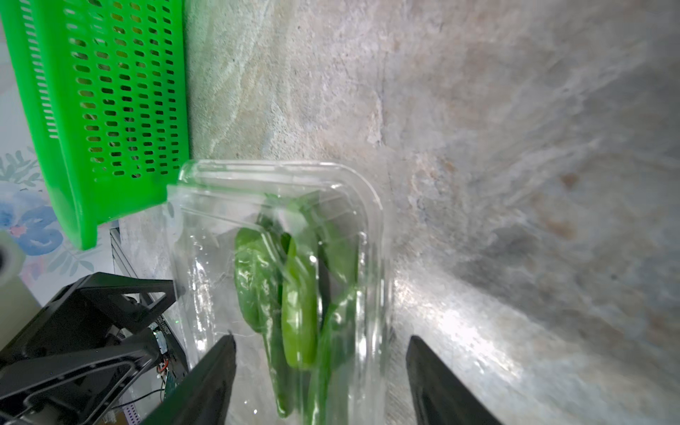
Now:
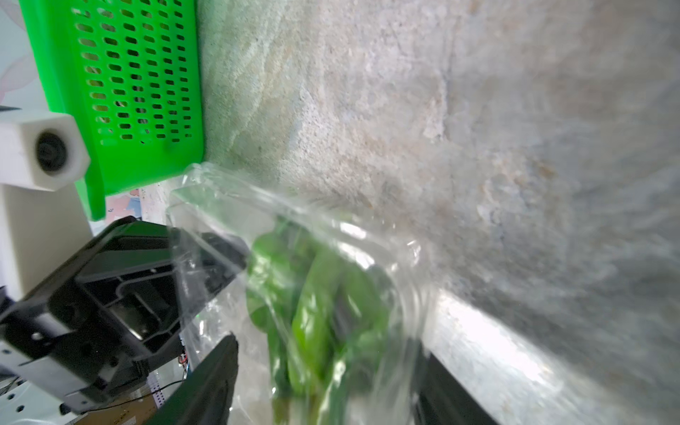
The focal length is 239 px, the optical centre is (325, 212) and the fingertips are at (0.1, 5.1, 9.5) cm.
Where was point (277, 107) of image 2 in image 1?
[252, 118]
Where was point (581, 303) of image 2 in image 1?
[479, 265]
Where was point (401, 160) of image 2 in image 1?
[352, 161]
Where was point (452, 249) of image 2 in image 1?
[393, 232]
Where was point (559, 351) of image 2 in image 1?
[469, 304]
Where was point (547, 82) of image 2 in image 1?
[445, 102]
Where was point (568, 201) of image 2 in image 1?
[465, 188]
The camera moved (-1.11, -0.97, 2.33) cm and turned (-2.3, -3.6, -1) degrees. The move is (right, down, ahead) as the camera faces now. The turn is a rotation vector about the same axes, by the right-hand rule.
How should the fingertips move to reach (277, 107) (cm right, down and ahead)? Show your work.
In image 1: (252, 118)
Lens distortion: small
Corrected for the turn = (252, 118) rotated by (2.3, 3.6, 1) degrees = (269, 107)
Shift in x = 269 - 277 = -8 px, too small to triangulate
Estimated depth: about 16.4 cm
Right of the camera: about -3.3 cm
Down from the camera: about -6.7 cm
Offset = (right, down, depth) - fingertips = (-3.3, -6.7, 16.4) - (0.1, 5.1, 9.5) = (-3.4, -11.8, 6.9) cm
Between the fingers? no
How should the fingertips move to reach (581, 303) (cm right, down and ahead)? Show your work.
In image 1: (479, 265)
Lens distortion: small
Corrected for the turn = (479, 265) rotated by (2.3, 3.6, 1) degrees = (499, 260)
Shift in x = 499 - 581 = -82 px
Pixels from centre = 499 - 325 = 174 px
Depth = (focal length * move right - pixels from centre * move ahead) / shift = (239 * (-1.11) - 174 * 2.33) / (-82) = (-265.29 - 405.42) / (-82) = -670.71 / (-82) = 8.2 cm
Right of the camera: about 8.8 cm
Down from the camera: about 2.9 cm
Offset = (right, down, depth) - fingertips = (8.8, 2.9, 8.2) - (0.1, 5.1, 9.5) = (8.7, -2.2, -1.3) cm
Between the fingers? no
